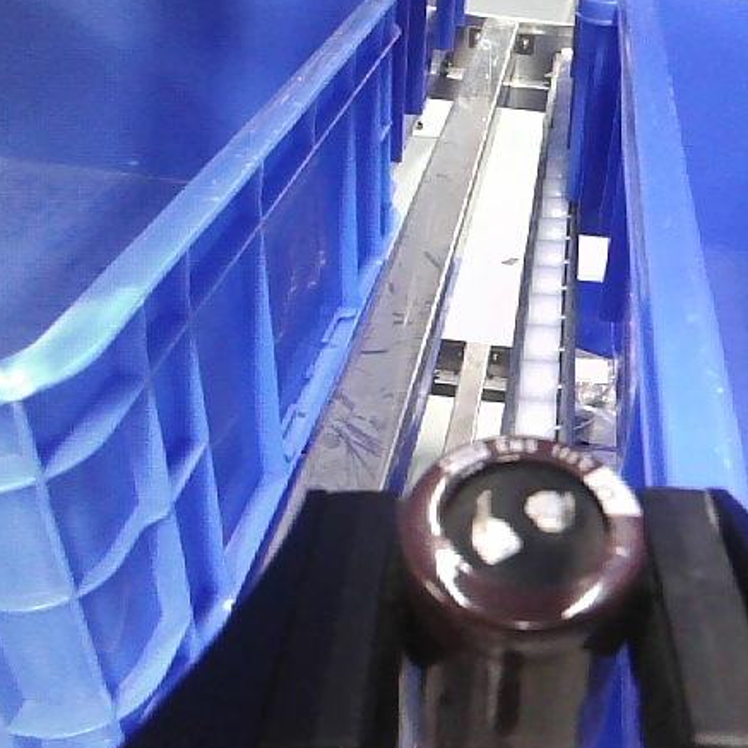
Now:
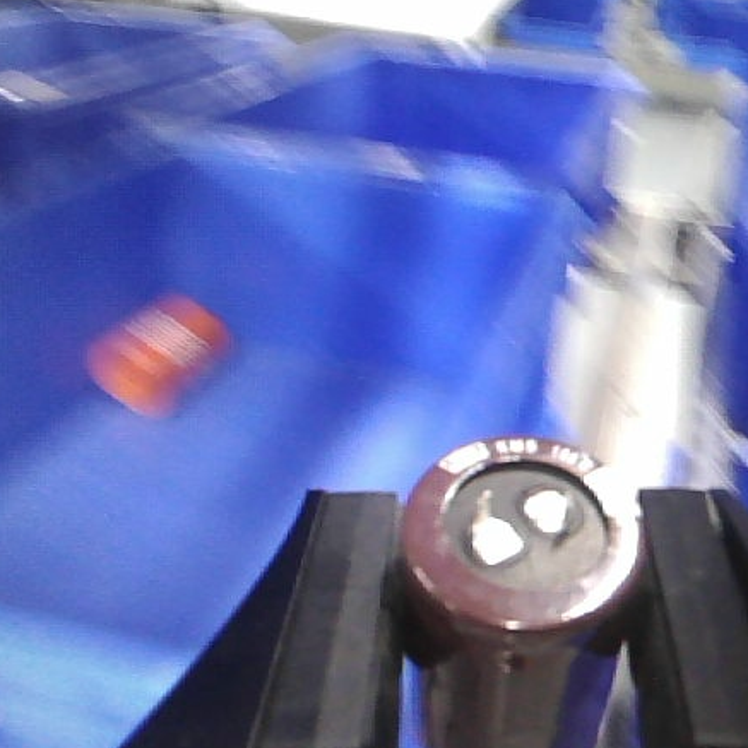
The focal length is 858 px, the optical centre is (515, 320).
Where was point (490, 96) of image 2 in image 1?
out of view
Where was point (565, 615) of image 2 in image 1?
moved
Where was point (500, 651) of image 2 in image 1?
moved
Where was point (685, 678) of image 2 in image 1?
on the gripper
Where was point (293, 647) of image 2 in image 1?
on the gripper
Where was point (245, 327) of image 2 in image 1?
[28, 139]
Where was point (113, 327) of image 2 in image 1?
out of view
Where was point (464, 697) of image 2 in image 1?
on the gripper
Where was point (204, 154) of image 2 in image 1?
out of view
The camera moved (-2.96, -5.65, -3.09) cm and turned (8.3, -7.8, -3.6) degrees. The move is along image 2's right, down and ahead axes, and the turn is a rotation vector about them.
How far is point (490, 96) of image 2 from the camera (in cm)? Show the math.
Match in image 1: out of view, so can't triangulate
Estimated depth ~ 107.9 cm
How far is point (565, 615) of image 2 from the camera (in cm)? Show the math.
Match in image 1: it moved, so can't triangulate
Estimated depth ~ 9.3 cm
